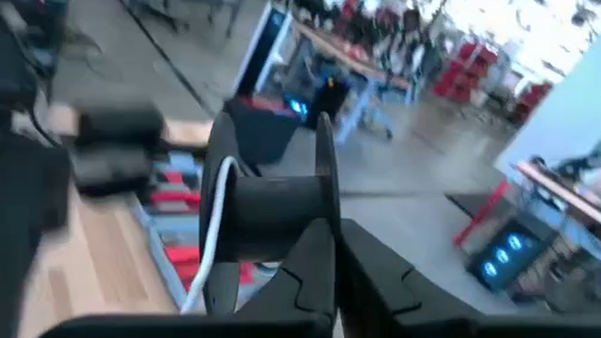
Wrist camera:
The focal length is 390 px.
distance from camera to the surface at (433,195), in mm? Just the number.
3505
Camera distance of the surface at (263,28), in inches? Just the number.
91.3
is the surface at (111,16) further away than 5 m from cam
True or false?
False
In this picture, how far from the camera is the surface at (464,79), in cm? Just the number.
545.8
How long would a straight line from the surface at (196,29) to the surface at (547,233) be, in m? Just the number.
4.015
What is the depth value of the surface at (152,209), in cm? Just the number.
50.8
